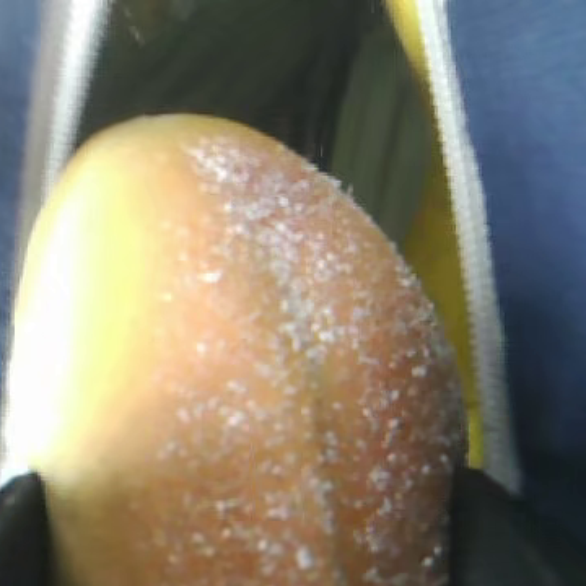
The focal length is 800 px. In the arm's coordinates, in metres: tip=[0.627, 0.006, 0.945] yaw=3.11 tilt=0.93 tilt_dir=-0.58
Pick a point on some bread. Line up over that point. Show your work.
Bread: pixel (235, 441)
Going straight down, the gripper lands at: (245, 528)
Error right in the picture ≈ 0.019 m
Error up in the picture ≈ 0.016 m
Picture right, in the arm's axes = (cos(yaw), sin(yaw)) = (cos(3.11), sin(3.11)) = (-1.000, 0.032)
Picture up, in the arm's axes = (-sin(yaw), cos(yaw)) = (-0.032, -1.000)
Move = error right × picture right + error up × picture up = 0.019 × (-1.000, 0.032) + 0.016 × (-0.032, -1.000) = (-0.020, -0.015) m
Goal = tip + move = (0.627, 0.006) + (-0.020, -0.015) = (0.607, -0.009) m
Length of the move = √((-0.020)² + (-0.015)²) = 0.025 m
Lined up already (within 0.02 m)? 0.025 ≥ 0.02, so no
